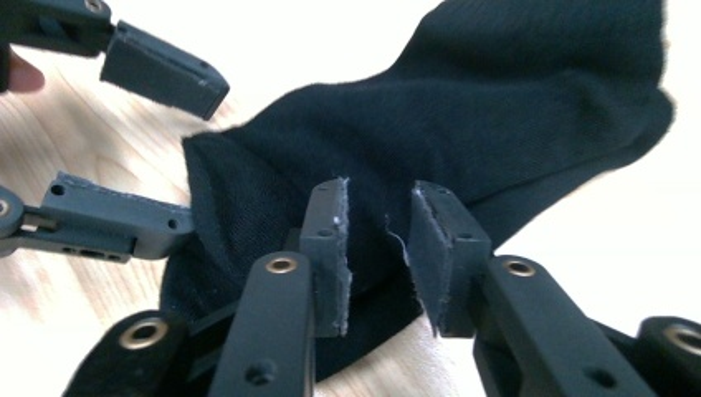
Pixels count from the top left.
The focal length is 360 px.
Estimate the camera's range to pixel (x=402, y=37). From the lens, pixel (x=402, y=37) is about 177 mm away.
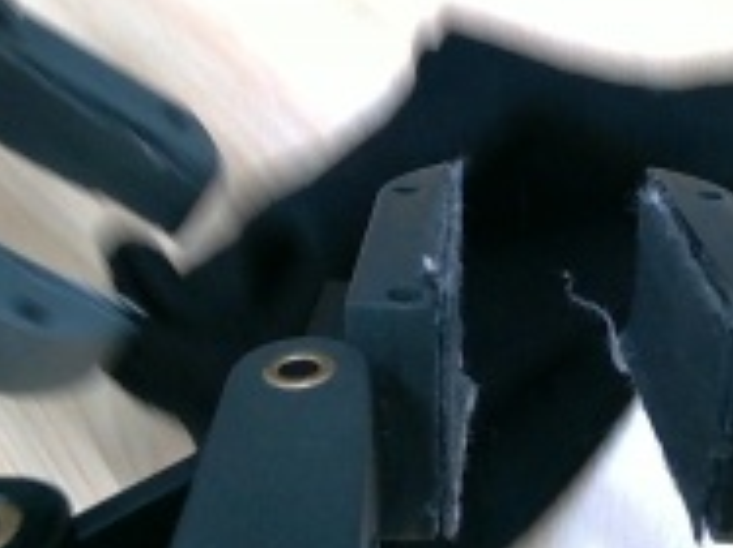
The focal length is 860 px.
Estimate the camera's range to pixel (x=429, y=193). From the lens, pixel (x=429, y=193) is about 98 mm away.
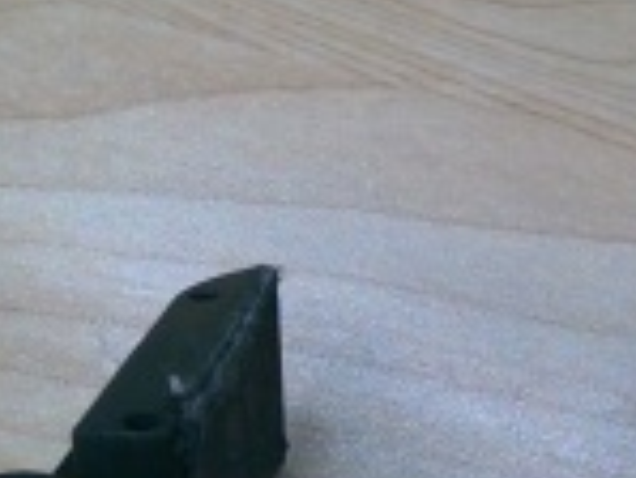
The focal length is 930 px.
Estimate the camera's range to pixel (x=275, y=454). From the lens, pixel (x=275, y=454) is about 98 mm away.
